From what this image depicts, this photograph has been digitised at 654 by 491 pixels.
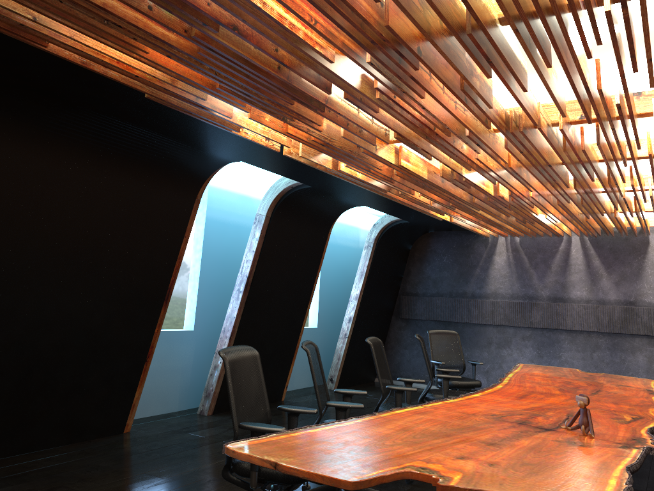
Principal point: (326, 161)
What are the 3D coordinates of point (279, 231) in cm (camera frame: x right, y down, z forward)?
(-68, 100, 795)

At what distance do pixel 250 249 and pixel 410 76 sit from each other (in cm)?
490

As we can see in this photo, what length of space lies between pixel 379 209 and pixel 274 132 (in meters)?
4.40

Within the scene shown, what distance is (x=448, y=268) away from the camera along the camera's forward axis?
36.9 feet

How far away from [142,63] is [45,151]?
6.55 ft

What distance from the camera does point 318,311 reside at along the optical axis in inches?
424

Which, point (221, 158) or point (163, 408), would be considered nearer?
point (221, 158)

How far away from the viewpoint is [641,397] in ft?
18.0

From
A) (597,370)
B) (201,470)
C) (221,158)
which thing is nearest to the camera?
(201,470)

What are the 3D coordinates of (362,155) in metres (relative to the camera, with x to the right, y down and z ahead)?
(0.34, -0.06, 5.45)

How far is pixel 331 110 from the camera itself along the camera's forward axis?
4.29m

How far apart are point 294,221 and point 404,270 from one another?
431cm

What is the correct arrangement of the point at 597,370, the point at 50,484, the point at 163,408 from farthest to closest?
the point at 597,370 > the point at 163,408 > the point at 50,484

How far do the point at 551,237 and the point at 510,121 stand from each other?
268 inches

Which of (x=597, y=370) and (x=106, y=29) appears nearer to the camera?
(x=106, y=29)

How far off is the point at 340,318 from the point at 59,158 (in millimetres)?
7639

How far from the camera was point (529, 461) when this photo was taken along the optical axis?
9.54ft

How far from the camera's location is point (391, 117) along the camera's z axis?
14.4 ft

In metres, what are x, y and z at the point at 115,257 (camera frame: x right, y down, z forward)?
(-2.17, 0.99, 5.77)

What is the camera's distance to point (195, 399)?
25.9ft

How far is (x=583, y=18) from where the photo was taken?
9.10 feet

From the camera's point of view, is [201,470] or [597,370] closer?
[201,470]

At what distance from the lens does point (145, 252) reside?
6073 mm
